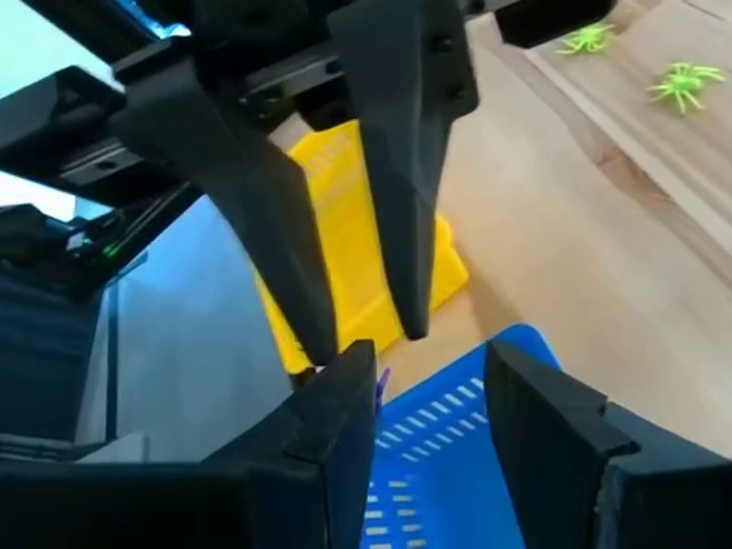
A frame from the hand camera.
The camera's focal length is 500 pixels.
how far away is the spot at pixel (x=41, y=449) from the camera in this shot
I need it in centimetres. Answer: 192.4 cm
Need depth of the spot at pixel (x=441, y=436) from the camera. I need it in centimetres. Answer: 24.3 cm
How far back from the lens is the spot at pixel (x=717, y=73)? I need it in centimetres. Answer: 24.9 cm
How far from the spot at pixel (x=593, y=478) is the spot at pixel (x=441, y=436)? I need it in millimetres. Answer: 192 mm
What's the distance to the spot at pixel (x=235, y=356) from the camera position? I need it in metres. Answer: 1.701 m
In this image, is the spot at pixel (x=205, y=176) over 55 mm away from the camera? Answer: Yes
